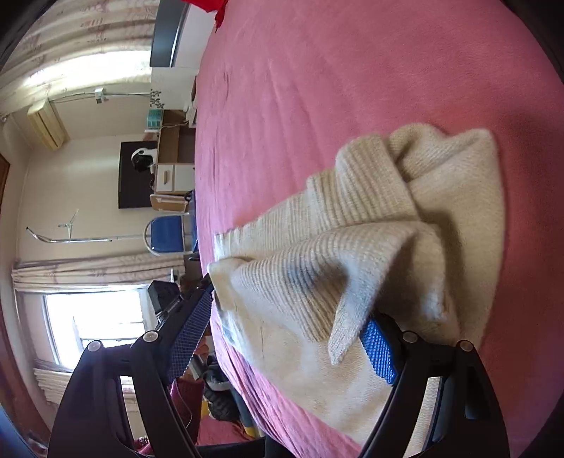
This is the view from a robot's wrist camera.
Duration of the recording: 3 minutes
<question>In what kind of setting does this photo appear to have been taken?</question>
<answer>The photo appears to have been taken indoors, in a furnished room with curtains.</answer>
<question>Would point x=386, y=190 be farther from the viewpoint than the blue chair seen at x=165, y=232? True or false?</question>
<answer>False</answer>
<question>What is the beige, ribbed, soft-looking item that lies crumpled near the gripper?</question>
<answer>A piece of knitted or ribbed fabric</answer>
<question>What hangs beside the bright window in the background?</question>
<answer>Light-coloured curtains hang beside the bright window.</answer>
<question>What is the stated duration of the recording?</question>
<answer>The stated duration of the recording is 3 minutes.</answer>
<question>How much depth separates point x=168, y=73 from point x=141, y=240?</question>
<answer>73.6 cm</answer>
